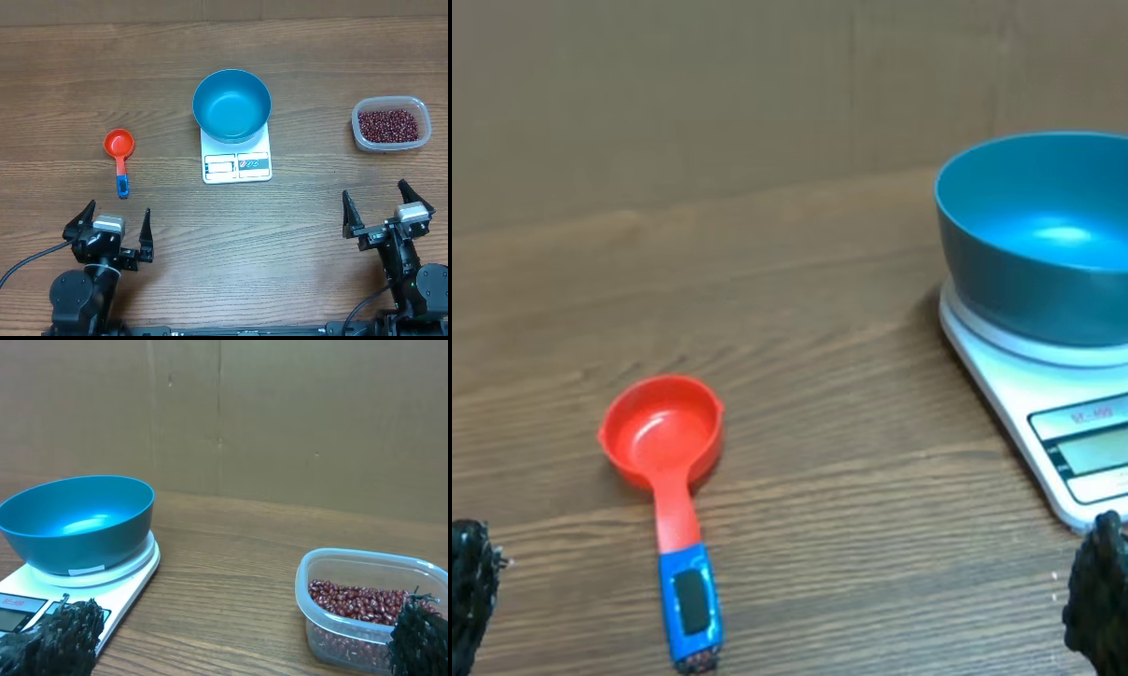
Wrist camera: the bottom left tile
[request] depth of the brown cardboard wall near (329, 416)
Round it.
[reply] roughly 21 inches
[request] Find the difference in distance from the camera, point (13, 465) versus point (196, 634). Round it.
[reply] roughly 18 inches
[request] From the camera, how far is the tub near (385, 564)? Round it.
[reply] roughly 13 inches
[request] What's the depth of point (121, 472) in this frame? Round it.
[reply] roughly 28 inches
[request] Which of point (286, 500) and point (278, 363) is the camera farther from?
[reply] point (286, 500)
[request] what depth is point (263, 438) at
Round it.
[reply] roughly 23 inches
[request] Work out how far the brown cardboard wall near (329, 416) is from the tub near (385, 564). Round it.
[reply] roughly 13 inches
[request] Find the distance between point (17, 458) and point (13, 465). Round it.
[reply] roughly 1 inch
